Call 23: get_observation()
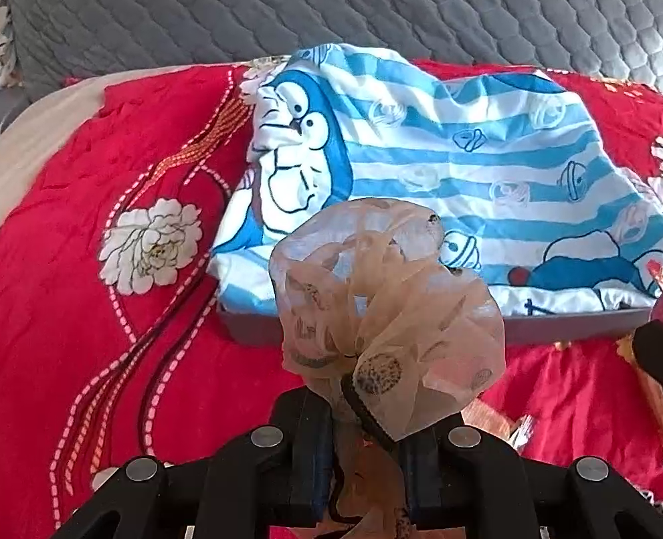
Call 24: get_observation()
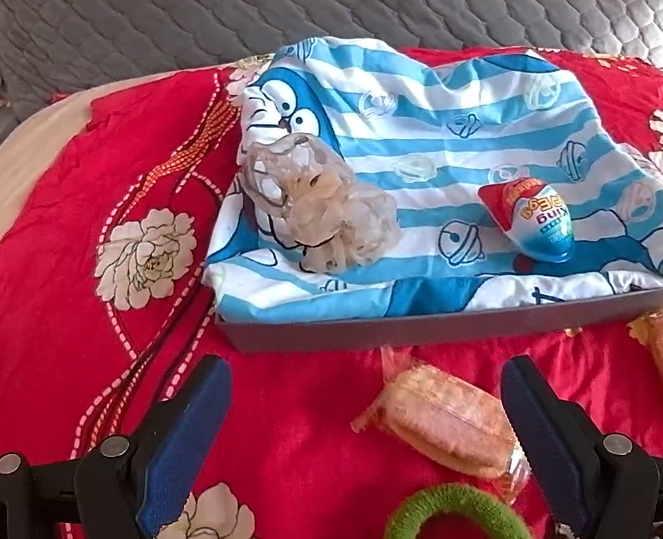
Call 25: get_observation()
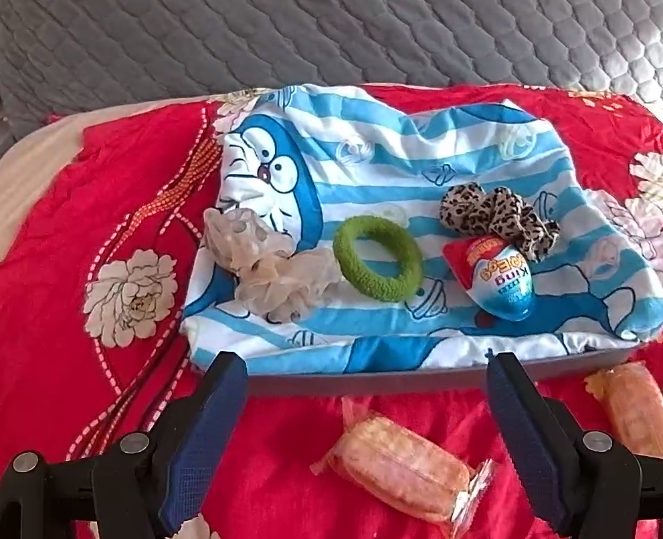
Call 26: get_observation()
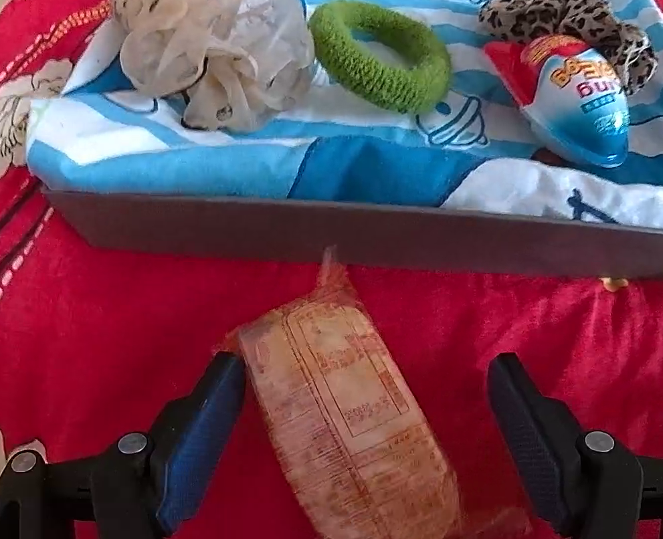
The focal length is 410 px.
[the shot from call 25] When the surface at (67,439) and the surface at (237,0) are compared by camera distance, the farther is the surface at (237,0).
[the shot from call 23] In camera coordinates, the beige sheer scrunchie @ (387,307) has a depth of 8.2 centimetres.
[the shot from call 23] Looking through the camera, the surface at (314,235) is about 9.5 centimetres away.
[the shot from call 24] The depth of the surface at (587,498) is 5.6 centimetres.
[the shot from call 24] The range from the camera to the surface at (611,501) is 5.2 centimetres.
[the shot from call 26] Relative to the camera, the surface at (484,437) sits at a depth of 11.4 centimetres.
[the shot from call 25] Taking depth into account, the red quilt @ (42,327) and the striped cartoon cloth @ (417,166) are 36.2 centimetres apart.
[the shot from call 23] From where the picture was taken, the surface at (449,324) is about 7.9 centimetres away.
